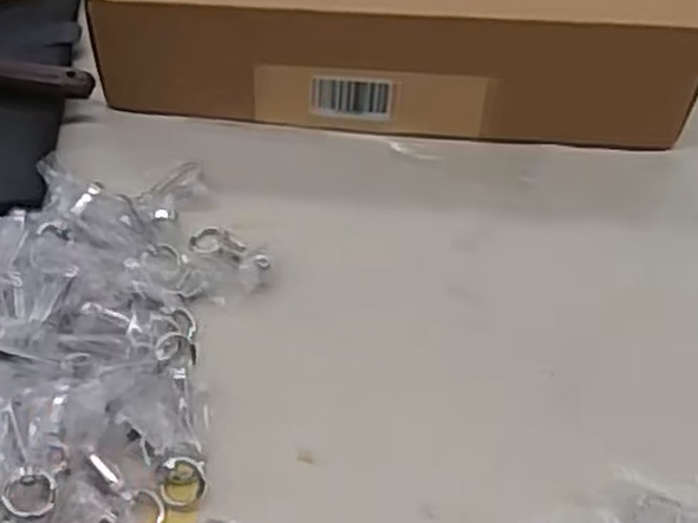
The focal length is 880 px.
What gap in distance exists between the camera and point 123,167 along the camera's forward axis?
525 millimetres

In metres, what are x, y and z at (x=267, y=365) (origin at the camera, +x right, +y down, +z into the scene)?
(-0.042, 0.053, 0.450)

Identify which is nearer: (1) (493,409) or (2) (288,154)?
(1) (493,409)

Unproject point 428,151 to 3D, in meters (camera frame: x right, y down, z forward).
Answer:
(0.047, -0.068, 0.556)

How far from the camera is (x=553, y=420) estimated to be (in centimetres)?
43.4

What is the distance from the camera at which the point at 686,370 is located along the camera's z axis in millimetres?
451

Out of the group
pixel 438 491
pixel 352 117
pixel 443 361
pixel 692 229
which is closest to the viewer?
pixel 438 491

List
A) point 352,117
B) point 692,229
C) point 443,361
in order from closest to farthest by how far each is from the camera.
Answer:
1. point 443,361
2. point 692,229
3. point 352,117

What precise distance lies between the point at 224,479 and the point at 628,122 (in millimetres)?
313

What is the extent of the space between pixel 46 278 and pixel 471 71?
277 millimetres

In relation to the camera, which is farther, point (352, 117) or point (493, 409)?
point (352, 117)

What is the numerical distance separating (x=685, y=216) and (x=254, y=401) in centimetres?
25.7

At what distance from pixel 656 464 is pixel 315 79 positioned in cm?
28.7

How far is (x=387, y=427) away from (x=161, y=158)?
221 mm

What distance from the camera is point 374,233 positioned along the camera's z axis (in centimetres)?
51.2

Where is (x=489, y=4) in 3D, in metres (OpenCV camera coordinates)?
(0.080, -0.150, 0.530)

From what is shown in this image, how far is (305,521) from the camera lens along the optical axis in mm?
399

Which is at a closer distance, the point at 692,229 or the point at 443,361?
the point at 443,361

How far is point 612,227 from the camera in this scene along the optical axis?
1.674ft

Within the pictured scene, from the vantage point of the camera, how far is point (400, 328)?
1.544 feet

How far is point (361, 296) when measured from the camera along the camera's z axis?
48.4cm

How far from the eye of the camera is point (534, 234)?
1.675 ft

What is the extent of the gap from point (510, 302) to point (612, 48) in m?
0.161
